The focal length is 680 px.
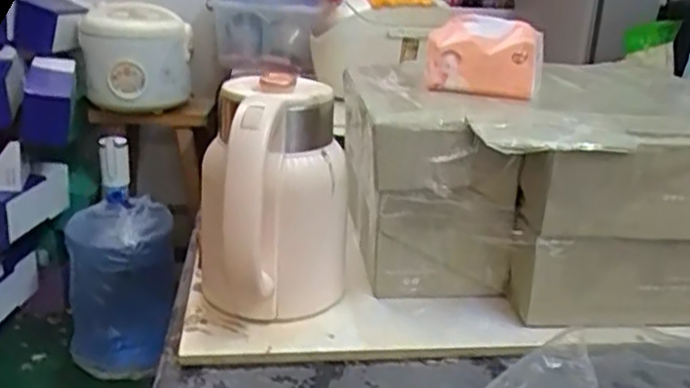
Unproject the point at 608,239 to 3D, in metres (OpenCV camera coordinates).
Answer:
(0.253, 0.043, 0.652)

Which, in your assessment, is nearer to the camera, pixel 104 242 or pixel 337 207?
pixel 337 207

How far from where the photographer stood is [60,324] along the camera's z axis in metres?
1.92

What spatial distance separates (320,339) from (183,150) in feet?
4.90

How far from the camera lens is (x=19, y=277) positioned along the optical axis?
202.6cm

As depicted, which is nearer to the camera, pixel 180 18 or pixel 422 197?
pixel 422 197

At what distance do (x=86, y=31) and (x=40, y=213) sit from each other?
0.59 meters

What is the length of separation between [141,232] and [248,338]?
115.2 cm

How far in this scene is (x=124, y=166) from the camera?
1752mm

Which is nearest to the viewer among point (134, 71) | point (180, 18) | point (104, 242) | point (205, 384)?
point (205, 384)

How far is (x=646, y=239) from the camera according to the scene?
2.135ft

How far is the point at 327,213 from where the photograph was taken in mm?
671

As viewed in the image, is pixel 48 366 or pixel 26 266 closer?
pixel 48 366

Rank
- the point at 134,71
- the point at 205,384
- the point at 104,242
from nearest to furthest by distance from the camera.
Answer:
the point at 205,384
the point at 104,242
the point at 134,71

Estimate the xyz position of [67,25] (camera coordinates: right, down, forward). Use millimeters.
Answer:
(-842, -511, 2069)

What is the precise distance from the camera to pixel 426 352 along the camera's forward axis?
637 millimetres

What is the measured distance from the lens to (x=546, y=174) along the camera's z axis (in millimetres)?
619

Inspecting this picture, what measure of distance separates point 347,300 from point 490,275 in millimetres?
154

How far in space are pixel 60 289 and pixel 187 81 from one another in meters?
0.72

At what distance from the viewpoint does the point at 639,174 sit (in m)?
0.60

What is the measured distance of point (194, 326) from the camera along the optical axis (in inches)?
26.16

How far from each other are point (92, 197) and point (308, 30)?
2.673ft

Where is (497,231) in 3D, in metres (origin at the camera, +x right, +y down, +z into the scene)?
(0.150, 0.037, 0.669)
